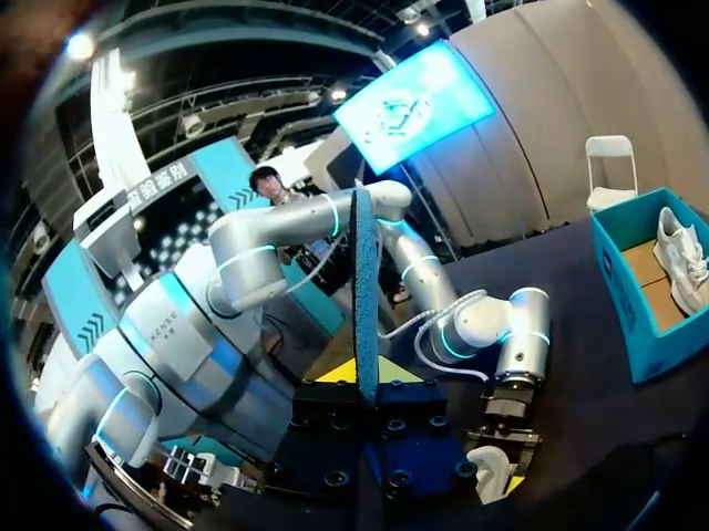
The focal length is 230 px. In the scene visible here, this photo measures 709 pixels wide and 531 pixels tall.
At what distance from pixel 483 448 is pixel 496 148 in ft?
6.16

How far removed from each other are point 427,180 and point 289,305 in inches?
73.72

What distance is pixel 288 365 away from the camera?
7.314 ft

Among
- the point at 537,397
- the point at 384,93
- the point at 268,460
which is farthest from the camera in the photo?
the point at 384,93

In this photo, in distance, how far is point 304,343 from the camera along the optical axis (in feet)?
7.90

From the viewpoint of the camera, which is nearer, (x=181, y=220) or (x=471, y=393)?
(x=471, y=393)

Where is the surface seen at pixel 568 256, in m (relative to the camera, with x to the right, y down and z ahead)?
(0.569, -0.045, 0.489)

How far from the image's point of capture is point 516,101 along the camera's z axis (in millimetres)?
1078

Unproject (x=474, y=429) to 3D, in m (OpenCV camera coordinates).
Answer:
(0.178, 0.269, 0.301)

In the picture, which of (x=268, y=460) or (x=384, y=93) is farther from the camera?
(x=384, y=93)

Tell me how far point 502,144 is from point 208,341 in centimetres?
202.0

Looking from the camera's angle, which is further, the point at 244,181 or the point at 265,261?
the point at 244,181

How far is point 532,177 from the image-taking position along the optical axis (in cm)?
140.2

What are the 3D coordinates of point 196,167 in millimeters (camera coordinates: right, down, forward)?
(-1896, -1140, 1830)

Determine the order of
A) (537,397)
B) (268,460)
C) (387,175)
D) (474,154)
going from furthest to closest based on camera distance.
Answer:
1. (387,175)
2. (474,154)
3. (268,460)
4. (537,397)

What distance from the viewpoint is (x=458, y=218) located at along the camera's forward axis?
2.08m

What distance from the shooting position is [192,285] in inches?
19.11

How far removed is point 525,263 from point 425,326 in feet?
1.33

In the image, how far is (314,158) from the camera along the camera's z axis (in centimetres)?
260.5

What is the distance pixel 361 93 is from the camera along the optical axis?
135.0 cm

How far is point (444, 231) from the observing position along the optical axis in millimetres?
2250

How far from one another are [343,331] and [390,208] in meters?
2.25

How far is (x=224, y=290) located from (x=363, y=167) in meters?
1.73
